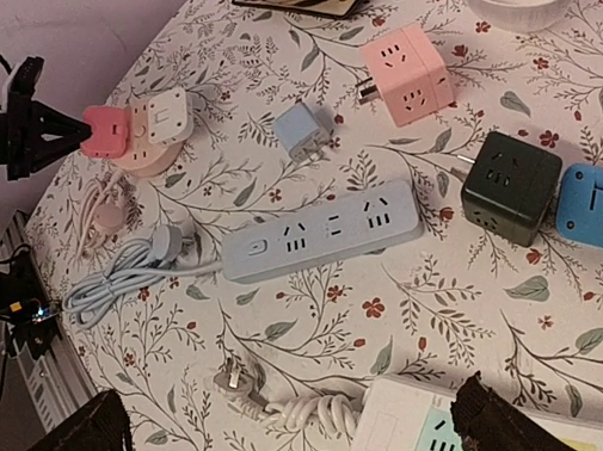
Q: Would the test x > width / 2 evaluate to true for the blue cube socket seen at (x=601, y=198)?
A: Yes.
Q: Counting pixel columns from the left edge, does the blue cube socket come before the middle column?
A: No.
